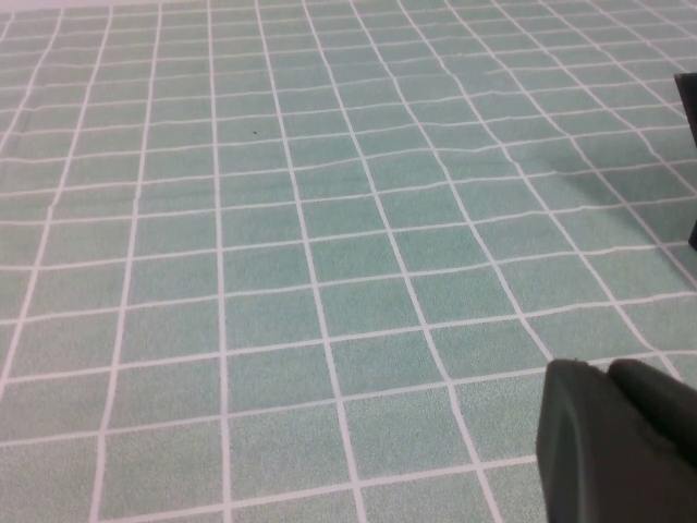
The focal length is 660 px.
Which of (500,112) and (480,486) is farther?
(500,112)

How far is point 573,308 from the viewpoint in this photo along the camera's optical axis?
323 millimetres

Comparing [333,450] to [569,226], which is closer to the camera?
[333,450]

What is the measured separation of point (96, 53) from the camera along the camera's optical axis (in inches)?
22.73

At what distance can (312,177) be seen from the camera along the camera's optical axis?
16.57 inches

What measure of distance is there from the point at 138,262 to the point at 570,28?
466mm

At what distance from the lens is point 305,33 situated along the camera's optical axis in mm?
613

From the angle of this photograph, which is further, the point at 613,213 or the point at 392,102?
the point at 392,102

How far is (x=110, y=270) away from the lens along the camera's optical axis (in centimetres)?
34.9

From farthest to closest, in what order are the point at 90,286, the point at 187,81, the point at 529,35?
the point at 529,35
the point at 187,81
the point at 90,286

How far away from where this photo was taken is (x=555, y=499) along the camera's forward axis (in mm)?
104

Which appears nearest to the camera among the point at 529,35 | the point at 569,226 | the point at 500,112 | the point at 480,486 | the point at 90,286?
the point at 480,486

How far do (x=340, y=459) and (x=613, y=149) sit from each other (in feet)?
0.987

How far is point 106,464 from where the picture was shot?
0.258 meters

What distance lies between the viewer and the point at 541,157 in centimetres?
43.6

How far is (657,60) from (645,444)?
0.560 m

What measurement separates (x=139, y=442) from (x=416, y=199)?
0.705ft

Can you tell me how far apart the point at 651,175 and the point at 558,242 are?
101mm

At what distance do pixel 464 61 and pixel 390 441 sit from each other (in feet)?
1.285

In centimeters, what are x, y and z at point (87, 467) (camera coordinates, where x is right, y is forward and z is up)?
(-9.9, 25.7, -7.4)

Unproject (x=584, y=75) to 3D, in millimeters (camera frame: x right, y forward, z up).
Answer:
(191, 534, 161)

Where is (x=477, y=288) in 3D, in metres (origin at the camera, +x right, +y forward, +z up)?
(0.067, 0.336, -0.006)

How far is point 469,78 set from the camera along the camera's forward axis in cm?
53.2
